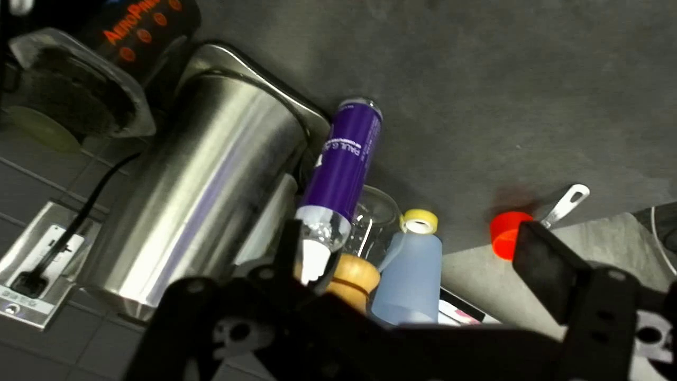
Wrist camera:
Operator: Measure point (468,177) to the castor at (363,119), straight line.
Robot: I don't see the castor anywhere in the frame.
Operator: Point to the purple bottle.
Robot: (347,159)
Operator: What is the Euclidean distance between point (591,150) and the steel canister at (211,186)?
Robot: The steel canister at (211,186) lies at a distance from point (591,150) of about 34.3 centimetres.
